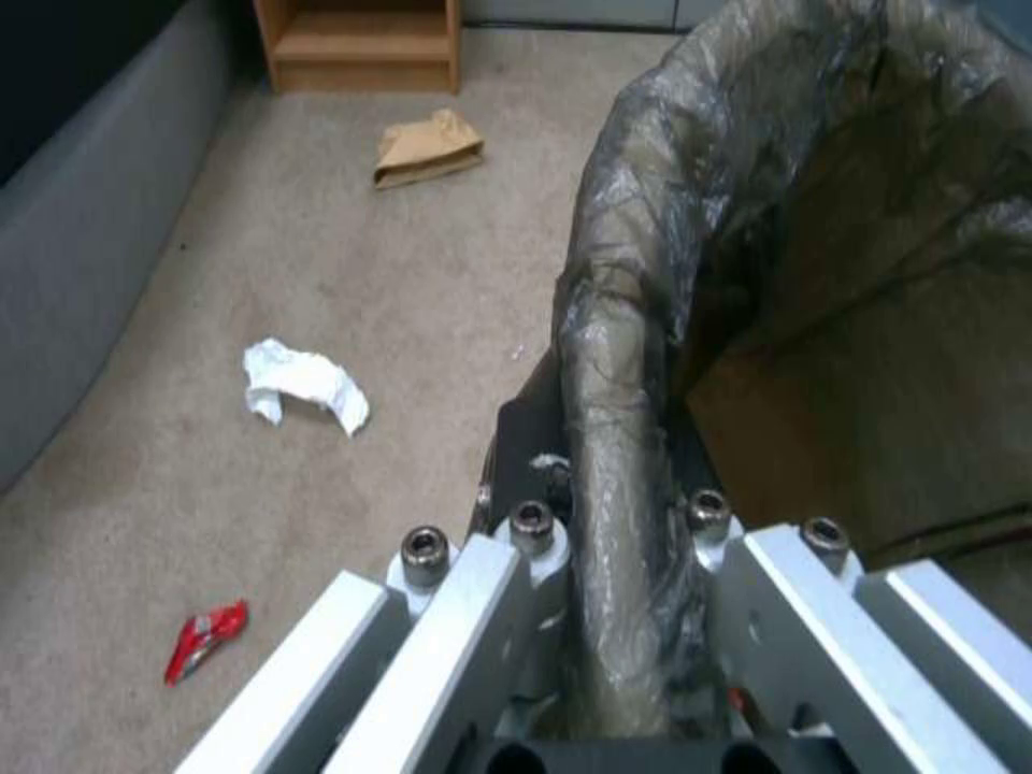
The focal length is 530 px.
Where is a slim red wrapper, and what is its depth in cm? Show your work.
Pixel: (203, 640)
Edge pixels: (187, 620), (211, 650)
Span in pixels = sqrt((211 - 187)**2 + (650 - 620)**2) = 38 px
Physical span ~ 3.4 cm
Depth = focal length * physical span / span in pixels = 530 * 3.4 / 38 = 47.4 cm
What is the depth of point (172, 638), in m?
0.500
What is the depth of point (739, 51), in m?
0.132
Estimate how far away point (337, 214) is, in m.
0.877
